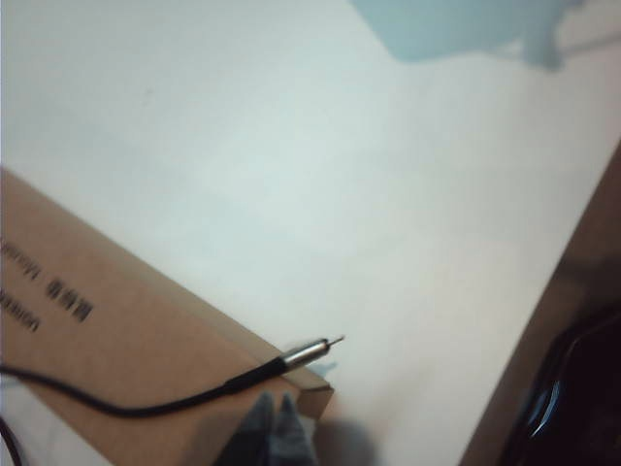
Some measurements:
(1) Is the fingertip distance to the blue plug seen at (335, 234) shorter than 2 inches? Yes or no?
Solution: No blue plug in view
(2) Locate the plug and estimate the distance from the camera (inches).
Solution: (312, 348), 7 inches
